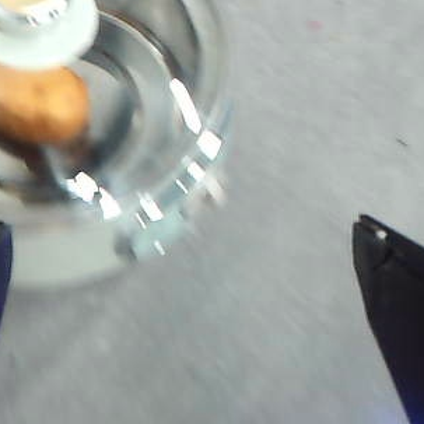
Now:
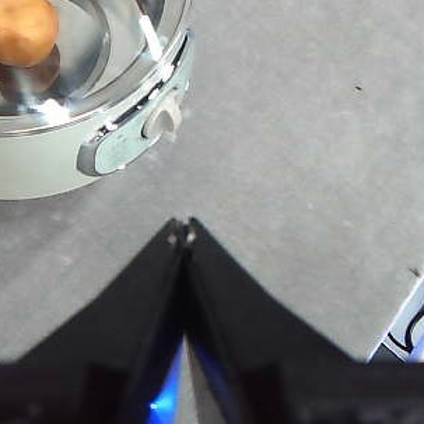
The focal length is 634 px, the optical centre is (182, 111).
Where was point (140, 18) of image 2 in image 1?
[174, 86]
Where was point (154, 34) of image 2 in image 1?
[192, 105]
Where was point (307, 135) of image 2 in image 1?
[351, 196]
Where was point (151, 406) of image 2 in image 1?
on the gripper
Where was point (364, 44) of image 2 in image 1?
[405, 95]
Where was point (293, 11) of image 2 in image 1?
[327, 64]
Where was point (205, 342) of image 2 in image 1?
on the gripper
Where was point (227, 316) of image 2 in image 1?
on the gripper
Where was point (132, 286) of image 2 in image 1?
on the gripper
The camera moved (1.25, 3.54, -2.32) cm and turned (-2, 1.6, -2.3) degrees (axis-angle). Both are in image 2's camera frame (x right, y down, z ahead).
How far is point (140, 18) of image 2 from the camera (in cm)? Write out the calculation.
In image 1: (174, 86)
Lens distortion: small
With the camera's turn undone = (174, 86) rotated by (2, -1.6, 2.3) degrees = (158, 63)
Disparity in y = 63 - 18 = 45 px
Pixels from centre = 63 - 111 = -48 px
Depth = (focal length * move down - pixels from centre * move ahead) / disparity = (634 * 3.54 - (-48) * (-2.32)) / 45 = (2244.36 - 111.36) / 45 = 2133 / 45 = 47.4 cm
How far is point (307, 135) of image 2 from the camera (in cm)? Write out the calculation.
In image 1: (351, 196)
Lens distortion: small
With the camera's turn undone = (351, 196) rotated by (2, -1.6, 2.3) degrees = (328, 179)
Disparity in y = 179 - 135 = 44 px
Pixels from centre = 179 - 111 = 68 px
Depth = (focal length * move down - pixels from centre * move ahead) / disparity = (634 * 3.54 - 68 * (-2.32)) / 44 = (2244.36 - (-157.76)) / 44 = 2402.12 / 44 = 54.6 cm
